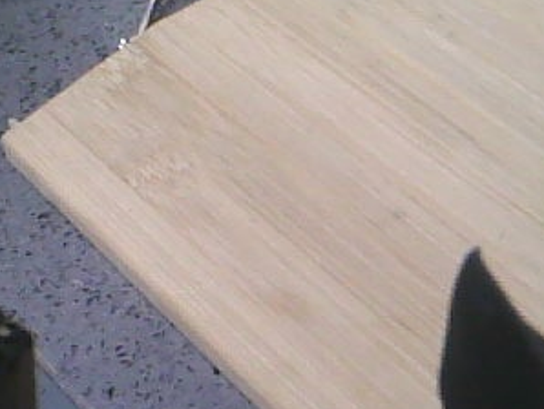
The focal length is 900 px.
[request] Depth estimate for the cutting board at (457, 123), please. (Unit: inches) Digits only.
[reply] 13.2
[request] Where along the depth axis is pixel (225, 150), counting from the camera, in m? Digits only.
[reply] 0.325
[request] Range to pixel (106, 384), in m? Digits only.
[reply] 0.297
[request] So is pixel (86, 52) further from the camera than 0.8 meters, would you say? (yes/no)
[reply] No.
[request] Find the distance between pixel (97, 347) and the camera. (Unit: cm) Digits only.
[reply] 30.3
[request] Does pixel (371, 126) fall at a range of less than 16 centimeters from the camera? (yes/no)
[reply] No.
